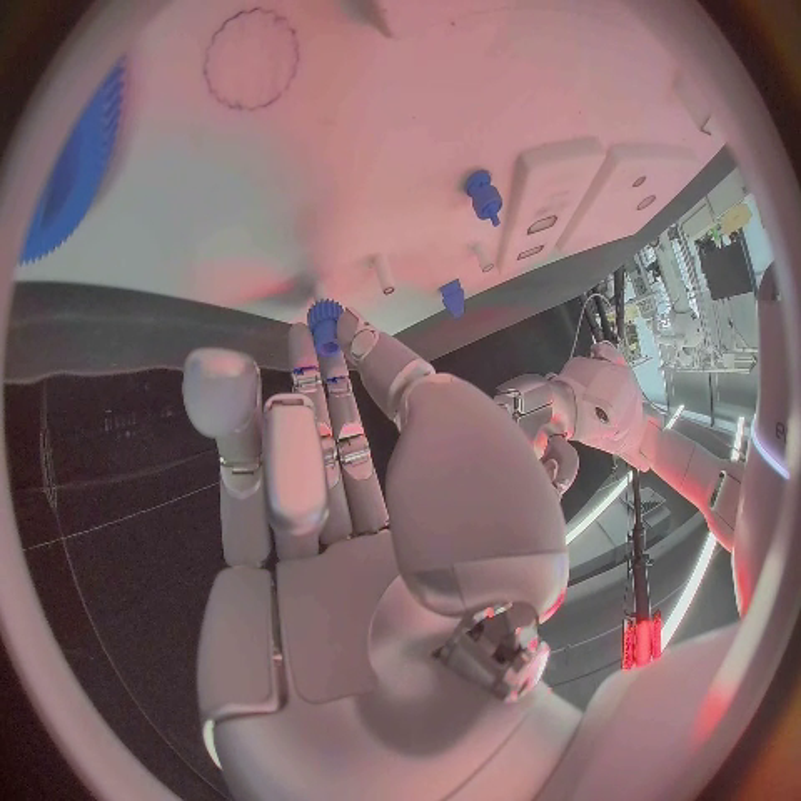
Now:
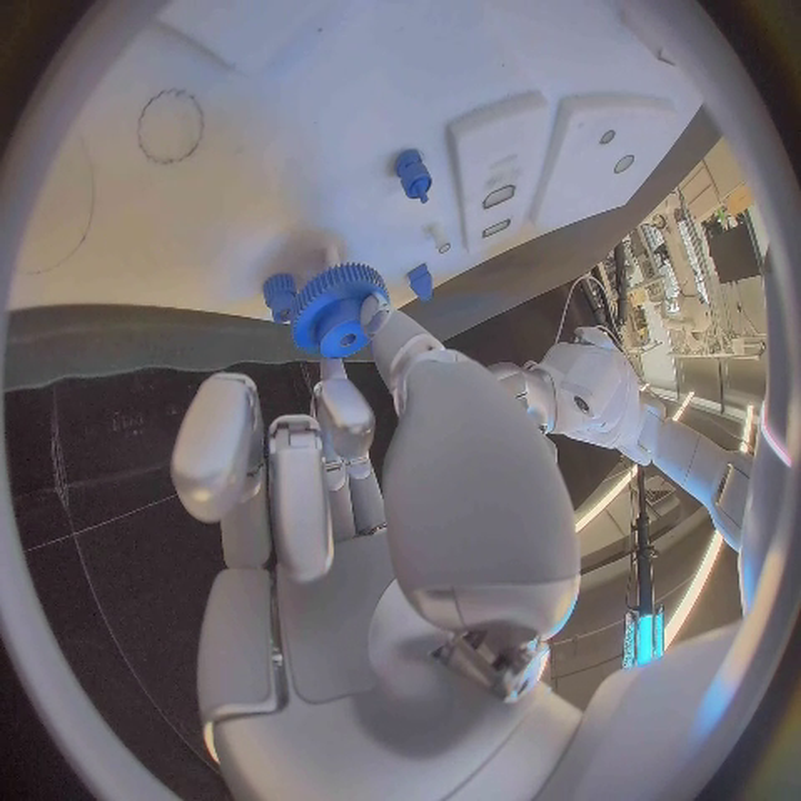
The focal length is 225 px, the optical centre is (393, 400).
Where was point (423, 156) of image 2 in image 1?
[491, 177]
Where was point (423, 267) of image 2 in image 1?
[456, 283]
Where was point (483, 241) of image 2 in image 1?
[516, 262]
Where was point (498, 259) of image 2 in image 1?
[519, 279]
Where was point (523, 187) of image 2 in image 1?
[563, 218]
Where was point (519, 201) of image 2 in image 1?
[556, 230]
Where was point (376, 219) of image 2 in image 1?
[431, 232]
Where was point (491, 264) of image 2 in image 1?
[512, 283]
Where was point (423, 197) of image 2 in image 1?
[494, 220]
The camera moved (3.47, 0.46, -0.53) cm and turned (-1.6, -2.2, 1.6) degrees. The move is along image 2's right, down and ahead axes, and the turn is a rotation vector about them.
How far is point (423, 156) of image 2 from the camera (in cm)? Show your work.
Same point in image 1: (491, 177)
Lens distortion: too large to triangulate
Depth: about 8.5 cm
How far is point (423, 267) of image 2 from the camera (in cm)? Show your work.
Same point in image 1: (456, 283)
Lens distortion: too large to triangulate
Depth: about 18.8 cm
